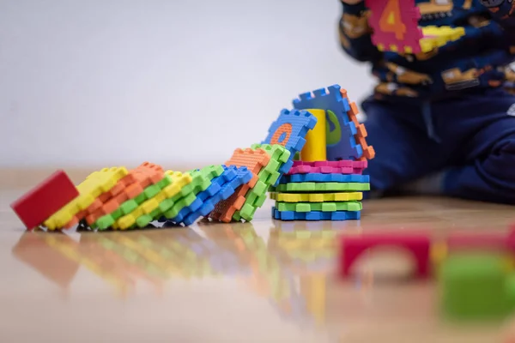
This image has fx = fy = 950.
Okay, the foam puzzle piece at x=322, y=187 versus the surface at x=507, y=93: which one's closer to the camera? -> the foam puzzle piece at x=322, y=187
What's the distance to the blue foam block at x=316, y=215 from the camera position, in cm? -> 144.7cm
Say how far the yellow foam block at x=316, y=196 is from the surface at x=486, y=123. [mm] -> 515mm
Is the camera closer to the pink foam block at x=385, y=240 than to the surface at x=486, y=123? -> yes
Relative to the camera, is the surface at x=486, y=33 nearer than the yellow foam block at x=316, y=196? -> no
